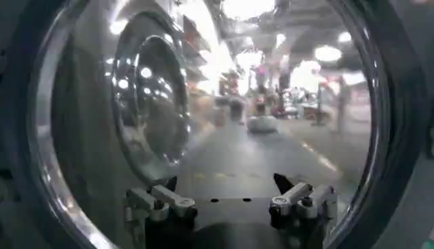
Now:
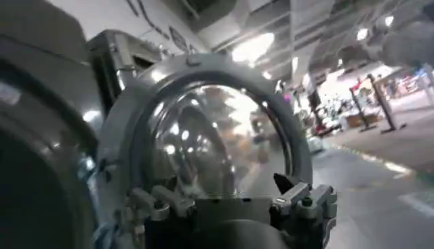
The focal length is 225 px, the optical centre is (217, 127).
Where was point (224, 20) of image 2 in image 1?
out of view
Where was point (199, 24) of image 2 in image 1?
out of view
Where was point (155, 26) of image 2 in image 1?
out of view
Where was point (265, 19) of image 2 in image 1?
out of view
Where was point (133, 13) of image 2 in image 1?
out of view
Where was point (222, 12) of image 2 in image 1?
out of view
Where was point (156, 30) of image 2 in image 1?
out of view
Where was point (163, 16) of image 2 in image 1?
out of view
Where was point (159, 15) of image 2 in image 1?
out of view
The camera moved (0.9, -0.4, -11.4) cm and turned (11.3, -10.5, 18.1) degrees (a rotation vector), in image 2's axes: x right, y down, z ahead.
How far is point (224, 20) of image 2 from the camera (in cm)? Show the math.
In image 1: out of view, so can't triangulate
Depth by eye ≈ 498.9 cm
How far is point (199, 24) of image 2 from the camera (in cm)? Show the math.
In image 1: out of view, so can't triangulate
Depth by eye ≈ 506.7 cm
